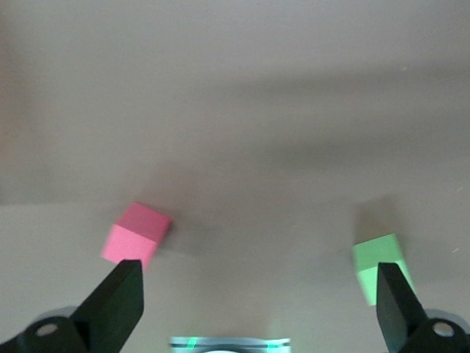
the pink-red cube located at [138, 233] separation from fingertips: 41 centimeters
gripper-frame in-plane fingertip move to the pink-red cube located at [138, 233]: Left 19 centimeters / down 12 centimeters
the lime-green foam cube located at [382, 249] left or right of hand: Right
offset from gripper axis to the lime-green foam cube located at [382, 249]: Right 14 centimeters / down 15 centimeters
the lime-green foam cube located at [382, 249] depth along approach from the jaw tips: 37 centimeters
